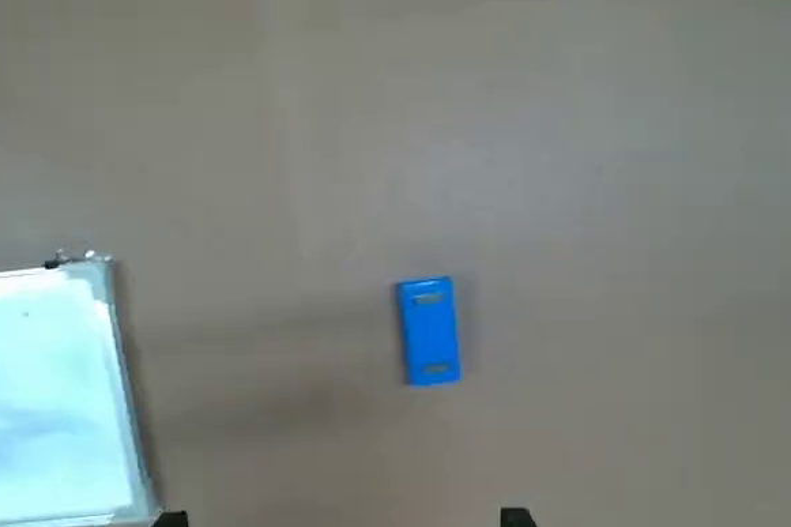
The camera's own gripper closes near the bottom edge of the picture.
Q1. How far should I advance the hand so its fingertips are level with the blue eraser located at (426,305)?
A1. 14.9 in

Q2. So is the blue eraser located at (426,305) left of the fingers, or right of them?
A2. right

